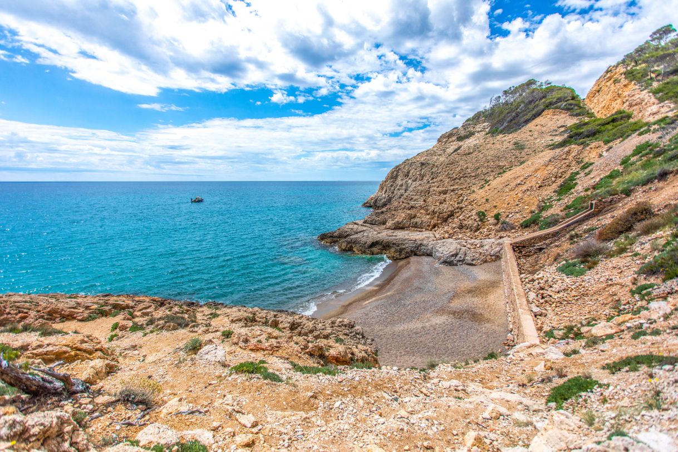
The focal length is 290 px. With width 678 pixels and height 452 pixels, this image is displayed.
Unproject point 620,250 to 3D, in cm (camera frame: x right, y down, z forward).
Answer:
(1252, 108, 1296)

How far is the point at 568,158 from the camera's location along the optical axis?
104ft

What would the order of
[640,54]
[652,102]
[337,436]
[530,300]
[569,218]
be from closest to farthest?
[337,436]
[530,300]
[569,218]
[652,102]
[640,54]

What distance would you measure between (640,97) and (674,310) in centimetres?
3912

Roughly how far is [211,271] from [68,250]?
74.1 ft

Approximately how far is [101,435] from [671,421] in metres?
9.94

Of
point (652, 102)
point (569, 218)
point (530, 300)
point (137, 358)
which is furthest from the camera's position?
point (652, 102)

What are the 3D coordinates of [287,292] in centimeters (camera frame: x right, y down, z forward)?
(-466, 602, 2644)

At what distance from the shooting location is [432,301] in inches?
829

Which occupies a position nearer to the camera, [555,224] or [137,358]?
[137,358]

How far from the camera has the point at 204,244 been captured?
42.2m

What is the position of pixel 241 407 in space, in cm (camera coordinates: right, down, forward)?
(-244, 453, 729)

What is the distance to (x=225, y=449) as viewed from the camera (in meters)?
5.79

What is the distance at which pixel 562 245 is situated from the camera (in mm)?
19000

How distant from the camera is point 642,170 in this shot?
18.6 metres

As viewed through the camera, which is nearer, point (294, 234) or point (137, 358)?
point (137, 358)

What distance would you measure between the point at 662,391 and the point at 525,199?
29.5 metres

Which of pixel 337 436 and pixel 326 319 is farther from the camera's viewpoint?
pixel 326 319

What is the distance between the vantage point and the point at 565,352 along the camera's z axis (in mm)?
9312

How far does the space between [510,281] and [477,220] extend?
635 inches

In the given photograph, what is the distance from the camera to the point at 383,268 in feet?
106

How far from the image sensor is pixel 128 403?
7.12 meters

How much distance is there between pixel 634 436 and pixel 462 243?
1027 inches
